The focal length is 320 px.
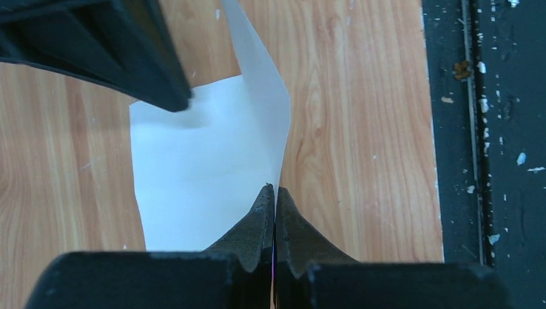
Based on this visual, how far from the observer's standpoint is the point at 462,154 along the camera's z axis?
0.689 ft

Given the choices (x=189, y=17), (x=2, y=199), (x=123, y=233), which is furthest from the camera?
(x=2, y=199)

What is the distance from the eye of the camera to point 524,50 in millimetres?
192

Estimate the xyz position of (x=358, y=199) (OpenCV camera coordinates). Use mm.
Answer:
(58, 31, 217)

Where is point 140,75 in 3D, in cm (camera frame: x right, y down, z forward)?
(-7.2, -4.3, 17.3)

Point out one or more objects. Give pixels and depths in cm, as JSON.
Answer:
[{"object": "sheet", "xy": [203, 168], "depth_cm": 23.8}]

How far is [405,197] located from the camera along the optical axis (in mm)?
211

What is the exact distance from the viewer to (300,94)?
0.727 ft

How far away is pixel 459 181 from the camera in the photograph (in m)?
0.212

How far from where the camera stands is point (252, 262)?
0.224ft

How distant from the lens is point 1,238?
28.1 centimetres

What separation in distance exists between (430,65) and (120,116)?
233 mm

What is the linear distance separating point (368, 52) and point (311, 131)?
65mm

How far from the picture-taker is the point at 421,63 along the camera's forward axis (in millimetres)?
204

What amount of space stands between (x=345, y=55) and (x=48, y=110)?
24.2 centimetres

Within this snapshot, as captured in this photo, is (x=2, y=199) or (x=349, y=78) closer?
(x=349, y=78)

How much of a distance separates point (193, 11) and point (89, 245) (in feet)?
0.670

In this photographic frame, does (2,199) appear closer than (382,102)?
No
